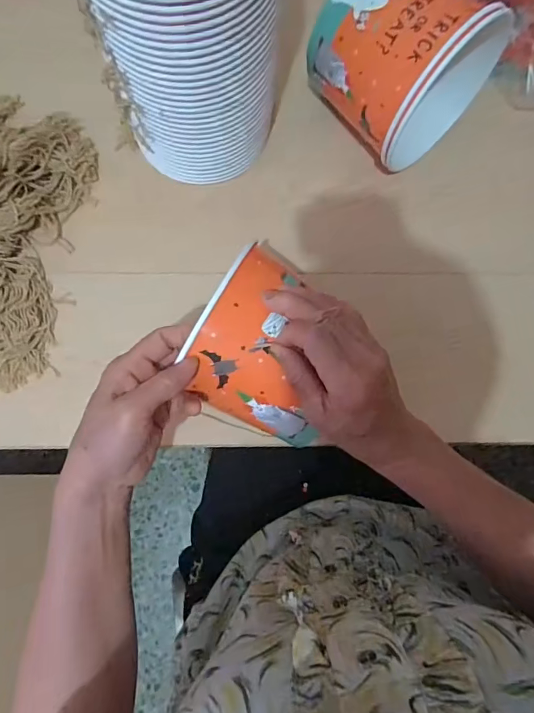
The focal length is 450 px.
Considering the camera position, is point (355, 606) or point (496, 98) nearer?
point (355, 606)

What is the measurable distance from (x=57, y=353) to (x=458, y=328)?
0.464m

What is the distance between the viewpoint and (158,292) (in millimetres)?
630

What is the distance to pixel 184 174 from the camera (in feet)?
1.723

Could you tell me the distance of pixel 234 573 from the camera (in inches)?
17.94

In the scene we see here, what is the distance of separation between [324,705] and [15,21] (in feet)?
3.163

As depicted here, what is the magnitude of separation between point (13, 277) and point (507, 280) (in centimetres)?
61.5

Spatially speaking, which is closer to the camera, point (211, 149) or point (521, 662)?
point (521, 662)

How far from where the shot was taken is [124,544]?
349 millimetres

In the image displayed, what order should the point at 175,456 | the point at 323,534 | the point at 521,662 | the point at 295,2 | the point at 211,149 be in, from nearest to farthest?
the point at 521,662 < the point at 323,534 < the point at 211,149 < the point at 295,2 < the point at 175,456

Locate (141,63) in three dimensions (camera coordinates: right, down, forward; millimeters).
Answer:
(-110, -257, 385)

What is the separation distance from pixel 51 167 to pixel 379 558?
0.548 metres

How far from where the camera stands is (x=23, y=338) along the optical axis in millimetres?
485

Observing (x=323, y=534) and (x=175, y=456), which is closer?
(x=323, y=534)

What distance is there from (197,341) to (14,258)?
0.294 metres

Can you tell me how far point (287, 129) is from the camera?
2.049 feet

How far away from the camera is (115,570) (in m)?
0.344

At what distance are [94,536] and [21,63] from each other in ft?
2.589

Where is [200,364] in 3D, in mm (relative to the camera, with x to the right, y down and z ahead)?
(-54, 6, 357)

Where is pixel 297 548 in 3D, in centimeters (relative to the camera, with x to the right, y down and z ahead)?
(2.8, 18.0, 42.2)

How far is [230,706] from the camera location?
10.15 inches

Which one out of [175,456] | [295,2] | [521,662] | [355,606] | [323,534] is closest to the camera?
[521,662]

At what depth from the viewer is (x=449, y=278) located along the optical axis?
1.711ft
